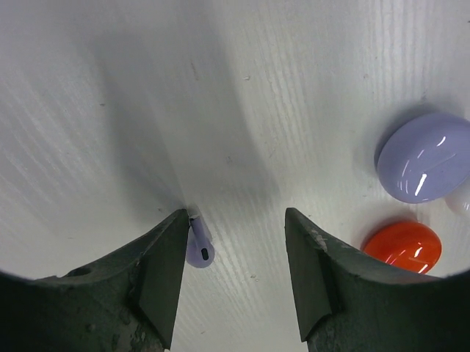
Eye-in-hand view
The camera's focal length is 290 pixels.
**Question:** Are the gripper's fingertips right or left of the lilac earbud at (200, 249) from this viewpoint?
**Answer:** Right.

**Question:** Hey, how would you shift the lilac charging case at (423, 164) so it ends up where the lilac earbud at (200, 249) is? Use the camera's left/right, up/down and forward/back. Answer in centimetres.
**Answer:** Left by 10.9 cm, down by 4.5 cm and forward by 1.8 cm.

